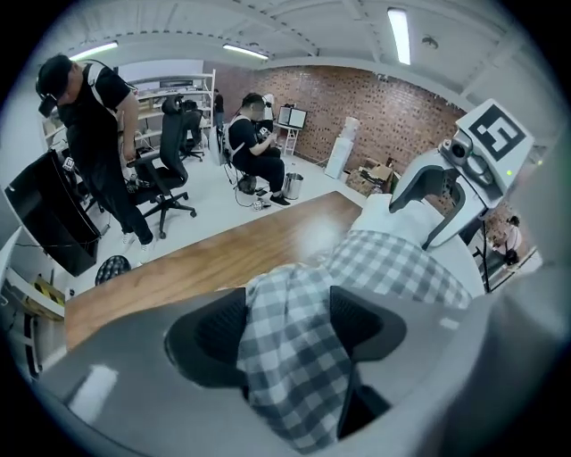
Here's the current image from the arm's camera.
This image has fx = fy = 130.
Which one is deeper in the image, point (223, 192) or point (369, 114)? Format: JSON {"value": "point (369, 114)"}
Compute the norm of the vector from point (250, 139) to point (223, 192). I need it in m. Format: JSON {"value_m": 0.73}
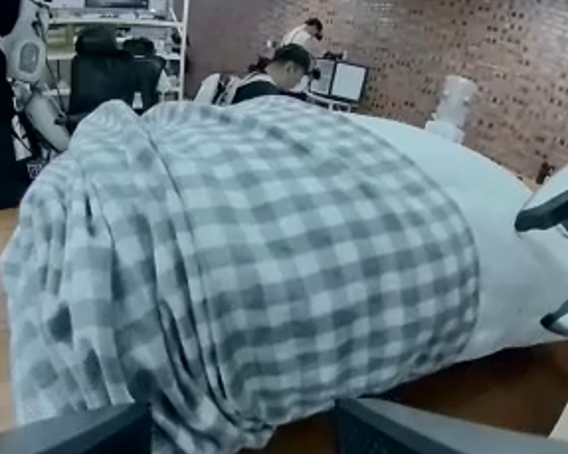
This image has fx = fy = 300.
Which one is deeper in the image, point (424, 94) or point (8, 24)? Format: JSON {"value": "point (424, 94)"}
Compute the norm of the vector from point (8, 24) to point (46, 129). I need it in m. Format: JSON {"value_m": 0.44}
